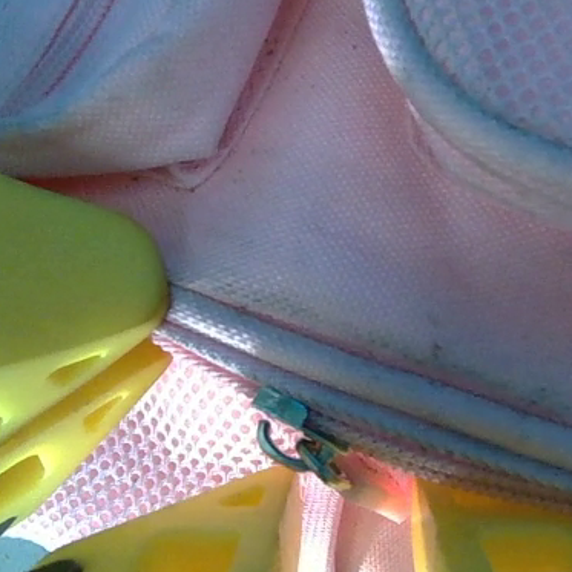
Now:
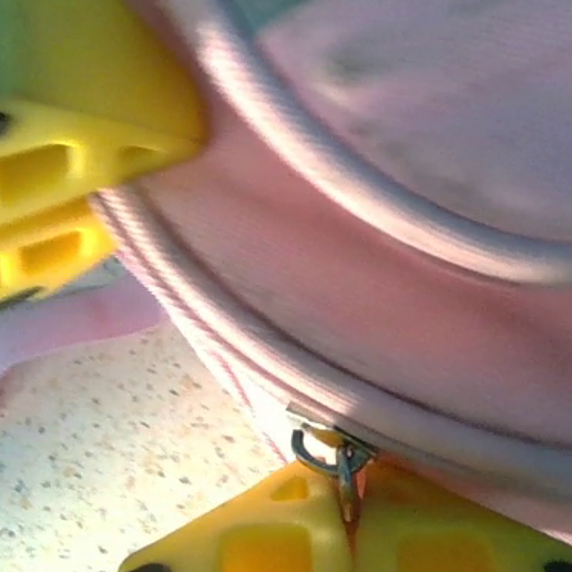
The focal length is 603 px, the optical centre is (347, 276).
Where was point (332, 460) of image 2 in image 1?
moved
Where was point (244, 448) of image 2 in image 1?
hidden
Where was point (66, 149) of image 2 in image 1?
moved
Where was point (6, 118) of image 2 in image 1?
moved
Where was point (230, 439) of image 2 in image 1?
hidden
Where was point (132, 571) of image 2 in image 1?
on the gripper
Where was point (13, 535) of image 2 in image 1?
out of view
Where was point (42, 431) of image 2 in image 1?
out of view
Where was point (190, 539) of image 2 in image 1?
on the gripper
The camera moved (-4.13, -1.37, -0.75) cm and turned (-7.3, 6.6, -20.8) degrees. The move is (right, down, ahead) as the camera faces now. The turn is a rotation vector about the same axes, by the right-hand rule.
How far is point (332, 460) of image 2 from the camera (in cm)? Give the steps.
Same point in image 1: it moved, so can't triangulate
Estimated depth ≈ 8.5 cm
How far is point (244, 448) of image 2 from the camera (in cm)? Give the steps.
Same point in image 1: hidden, so can't triangulate
Estimated depth ≈ 20.1 cm
